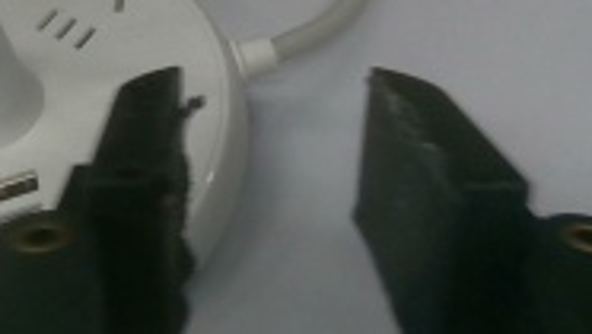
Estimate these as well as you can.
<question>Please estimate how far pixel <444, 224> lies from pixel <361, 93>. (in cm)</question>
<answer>Around 12.5 centimeters.</answer>
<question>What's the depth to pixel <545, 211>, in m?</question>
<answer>The camera is 0.185 meters from pixel <545, 211>.</answer>
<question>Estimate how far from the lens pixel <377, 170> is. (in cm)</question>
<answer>9.7 centimeters.</answer>
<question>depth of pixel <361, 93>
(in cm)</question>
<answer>Maybe 20.0 centimeters.</answer>
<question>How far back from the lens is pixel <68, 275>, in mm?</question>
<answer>That's 66 millimeters.</answer>
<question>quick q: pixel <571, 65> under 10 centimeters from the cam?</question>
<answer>No.</answer>
